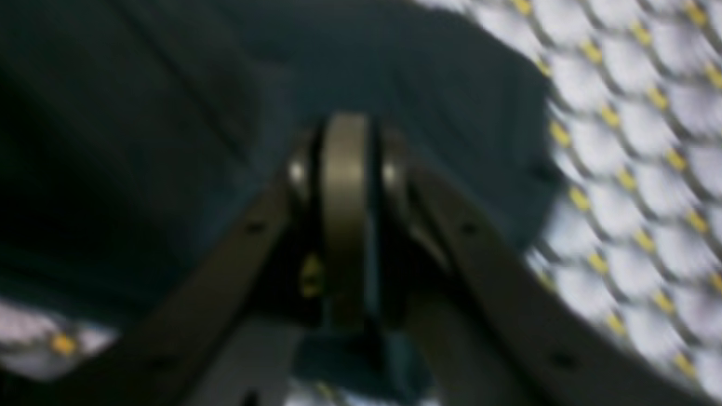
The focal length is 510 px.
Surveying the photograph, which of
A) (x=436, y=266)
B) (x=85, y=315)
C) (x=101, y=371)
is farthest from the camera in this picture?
(x=85, y=315)

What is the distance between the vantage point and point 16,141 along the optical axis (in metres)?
0.178

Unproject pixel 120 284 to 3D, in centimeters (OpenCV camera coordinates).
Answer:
(-8.8, 3.0, 18.8)

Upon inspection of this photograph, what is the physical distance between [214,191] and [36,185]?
6.1 centimetres

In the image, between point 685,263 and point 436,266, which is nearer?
point 436,266

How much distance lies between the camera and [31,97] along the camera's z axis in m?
0.177

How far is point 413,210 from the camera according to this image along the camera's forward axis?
8.9 cm

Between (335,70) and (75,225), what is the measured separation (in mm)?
111

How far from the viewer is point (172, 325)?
0.208ft

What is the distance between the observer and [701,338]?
246 mm

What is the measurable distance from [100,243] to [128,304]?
2.5cm

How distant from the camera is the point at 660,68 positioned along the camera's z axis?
22.8 cm

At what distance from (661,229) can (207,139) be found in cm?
20.6

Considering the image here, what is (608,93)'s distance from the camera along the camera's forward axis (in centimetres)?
22.5

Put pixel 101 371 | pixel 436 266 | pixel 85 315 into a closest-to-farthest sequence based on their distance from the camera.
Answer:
pixel 101 371
pixel 436 266
pixel 85 315

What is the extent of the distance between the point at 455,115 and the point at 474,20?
40 millimetres

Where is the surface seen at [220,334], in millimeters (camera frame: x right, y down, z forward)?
(-17, 16, 62)

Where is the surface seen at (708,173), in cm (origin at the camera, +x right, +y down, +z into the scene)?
(16.4, -1.4, 23.9)

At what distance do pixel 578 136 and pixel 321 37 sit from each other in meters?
0.121

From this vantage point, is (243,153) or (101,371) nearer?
(101,371)

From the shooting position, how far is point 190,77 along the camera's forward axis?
7.37 inches

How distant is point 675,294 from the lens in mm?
241
